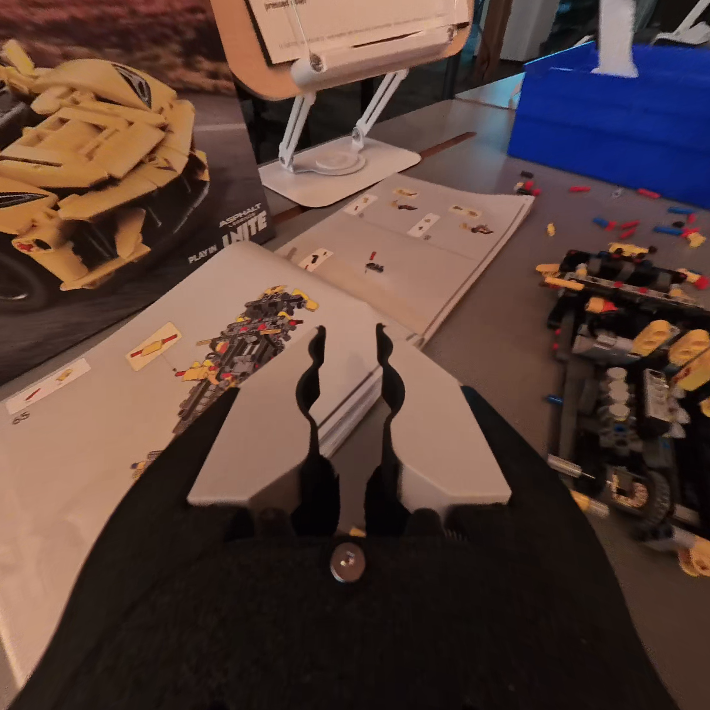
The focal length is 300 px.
**Question:** What's the spatial distance between the white document stand @ (338, 169) and the open instruction booklet @ (115, 403)? No need to be exact.
**Answer:** A string stretched from the white document stand @ (338, 169) to the open instruction booklet @ (115, 403) would measure 40 cm.

**Question:** In terms of distance to the camera, which is greater: the white document stand @ (338, 169) or the open instruction booklet @ (115, 403)?
**Answer:** Of the two, the white document stand @ (338, 169) and the open instruction booklet @ (115, 403), the farther is the white document stand.

**Question:** Which is farther from the spot the photo was taken from, the surface at (560, 95) or the surface at (233, 360)?
**Answer:** Out of the surface at (560, 95) and the surface at (233, 360), the one further from the camera is the surface at (560, 95).

**Question:** From the camera, how far is the surface at (1, 690)? No need to be exact.
**Answer:** The z-distance from the camera to the surface at (1, 690) is 13 cm.

**Question:** please estimate depth for the surface at (190, 55)
No need to be exact.
**Answer:** Looking through the camera, the surface at (190, 55) is about 21 cm away.

